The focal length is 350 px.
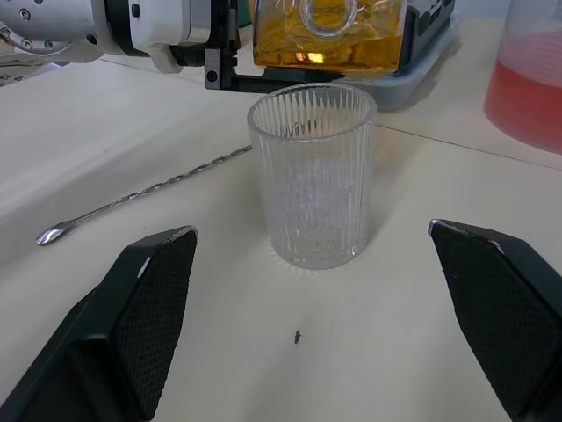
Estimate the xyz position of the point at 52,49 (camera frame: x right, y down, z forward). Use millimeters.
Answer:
(-140, -96, 207)

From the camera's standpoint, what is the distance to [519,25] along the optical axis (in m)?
0.272

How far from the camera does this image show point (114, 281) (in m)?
0.066

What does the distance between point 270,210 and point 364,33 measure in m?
0.106

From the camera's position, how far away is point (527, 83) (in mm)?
273

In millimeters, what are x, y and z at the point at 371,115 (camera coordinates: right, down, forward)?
(43, -44, 165)

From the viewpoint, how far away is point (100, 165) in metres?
0.337

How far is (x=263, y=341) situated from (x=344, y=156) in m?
0.106

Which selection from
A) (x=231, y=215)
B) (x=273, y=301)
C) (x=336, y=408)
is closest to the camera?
(x=336, y=408)

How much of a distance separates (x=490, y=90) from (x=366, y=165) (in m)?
0.228

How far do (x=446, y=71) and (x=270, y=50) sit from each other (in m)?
0.324

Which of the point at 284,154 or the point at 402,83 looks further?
the point at 402,83

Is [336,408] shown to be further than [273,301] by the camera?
No

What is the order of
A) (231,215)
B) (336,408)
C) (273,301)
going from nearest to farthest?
(336,408), (273,301), (231,215)

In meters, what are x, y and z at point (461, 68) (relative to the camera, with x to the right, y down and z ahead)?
(0.224, -0.174, 0.425)

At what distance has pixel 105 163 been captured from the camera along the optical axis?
13.36 inches

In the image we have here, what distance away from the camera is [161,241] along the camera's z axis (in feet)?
0.260

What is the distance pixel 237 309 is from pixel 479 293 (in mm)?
148

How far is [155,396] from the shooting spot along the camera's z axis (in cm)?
7.1

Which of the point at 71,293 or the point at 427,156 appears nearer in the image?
the point at 71,293

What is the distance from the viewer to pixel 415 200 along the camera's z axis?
0.834 ft

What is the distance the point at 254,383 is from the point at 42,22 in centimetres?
23.2

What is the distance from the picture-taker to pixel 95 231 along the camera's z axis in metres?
0.264
